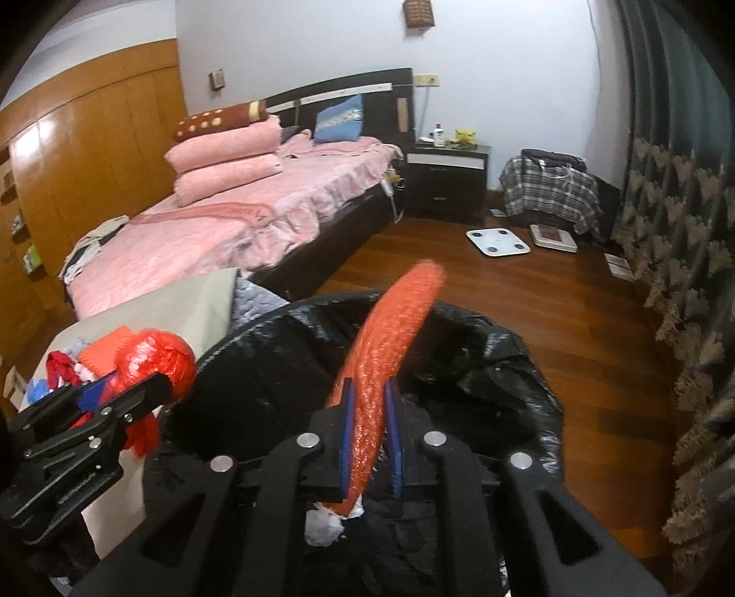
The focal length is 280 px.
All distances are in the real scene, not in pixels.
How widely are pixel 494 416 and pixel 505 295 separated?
101.2cm

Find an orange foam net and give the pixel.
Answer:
[390, 340]

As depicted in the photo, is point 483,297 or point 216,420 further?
point 483,297

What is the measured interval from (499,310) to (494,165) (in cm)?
115.6

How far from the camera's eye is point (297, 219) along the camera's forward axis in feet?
3.325

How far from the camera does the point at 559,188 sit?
1.234 meters

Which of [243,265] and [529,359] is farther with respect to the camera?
[243,265]

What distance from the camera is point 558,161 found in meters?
1.169

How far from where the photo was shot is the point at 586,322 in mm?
891

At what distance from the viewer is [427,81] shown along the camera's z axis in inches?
54.27

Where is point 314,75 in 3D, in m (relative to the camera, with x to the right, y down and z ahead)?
(-0.426, -1.896, 1.621)

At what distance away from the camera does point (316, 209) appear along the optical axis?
1.093 metres

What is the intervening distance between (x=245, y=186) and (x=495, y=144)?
1.527 m

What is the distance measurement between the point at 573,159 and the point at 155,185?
3927 mm

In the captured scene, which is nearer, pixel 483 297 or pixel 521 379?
pixel 521 379

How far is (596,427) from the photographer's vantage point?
0.584 meters

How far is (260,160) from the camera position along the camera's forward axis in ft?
3.913

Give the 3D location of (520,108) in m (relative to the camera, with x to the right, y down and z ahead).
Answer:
(0.958, -1.286, 1.224)
